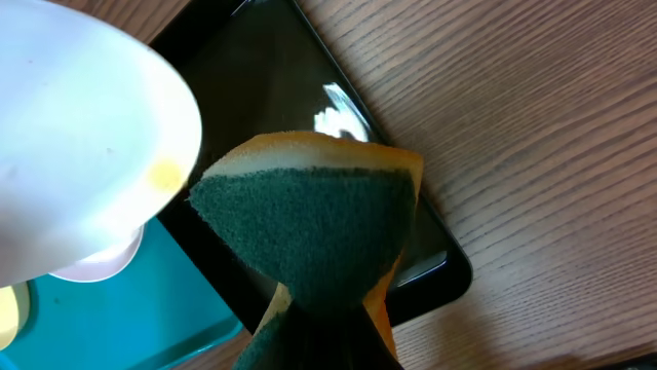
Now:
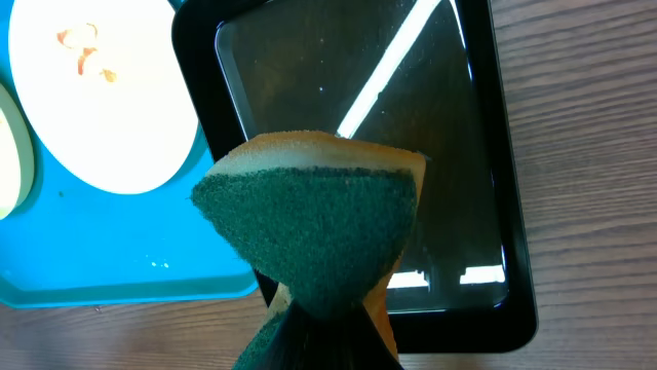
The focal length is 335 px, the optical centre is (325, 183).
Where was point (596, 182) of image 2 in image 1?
[470, 130]
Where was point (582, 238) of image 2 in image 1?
[483, 180]
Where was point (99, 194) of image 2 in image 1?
[88, 289]
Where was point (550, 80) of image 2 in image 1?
[396, 65]
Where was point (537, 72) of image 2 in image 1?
[384, 62]
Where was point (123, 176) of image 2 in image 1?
[102, 265]
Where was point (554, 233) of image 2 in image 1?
[460, 184]
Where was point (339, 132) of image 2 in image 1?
hidden
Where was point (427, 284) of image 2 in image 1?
hidden
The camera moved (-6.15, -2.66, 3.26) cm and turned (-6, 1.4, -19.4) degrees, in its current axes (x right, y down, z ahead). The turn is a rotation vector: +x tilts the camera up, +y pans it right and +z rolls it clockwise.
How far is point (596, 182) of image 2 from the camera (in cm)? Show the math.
Match in image 1: (470, 130)
Lens distortion: small
Without the rotation = (470, 130) rotated by (6, -1.4, 19.4) degrees = (478, 145)
Disparity in x = 478 - 596 = -118 px
Pixels from centre = 478 - 325 = 153 px
Depth = (focal length * move right - pixels from centre * move ahead) / disparity = (335 * (-6.15) - 153 * 3.26) / (-118) = (-2060.25 - 498.78) / (-118) = -2559.03 / (-118) = 21.7 cm
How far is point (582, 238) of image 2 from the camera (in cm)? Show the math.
Match in image 1: (483, 180)
Lens distortion: small
Without the rotation = (483, 180) rotated by (6, -1.4, 19.4) degrees = (471, 196)
Disparity in x = 471 - 582 = -111 px
Pixels from centre = 471 - 325 = 146 px
Depth = (focal length * move right - pixels from centre * move ahead) / disparity = (335 * (-6.15) - 146 * 3.26) / (-111) = (-2060.25 - 475.96) / (-111) = -2536.21 / (-111) = 22.8 cm
